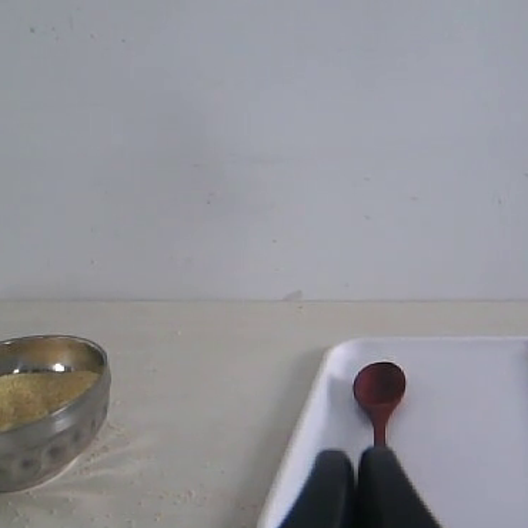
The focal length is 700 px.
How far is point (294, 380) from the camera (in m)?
0.58
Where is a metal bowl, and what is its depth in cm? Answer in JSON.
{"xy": [6, 434], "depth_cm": 42.7}
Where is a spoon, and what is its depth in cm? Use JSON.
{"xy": [380, 388], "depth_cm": 53.6}
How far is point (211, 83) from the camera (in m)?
0.63
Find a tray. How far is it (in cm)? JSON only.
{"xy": [505, 455], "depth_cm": 47.1}
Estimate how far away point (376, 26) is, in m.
0.58
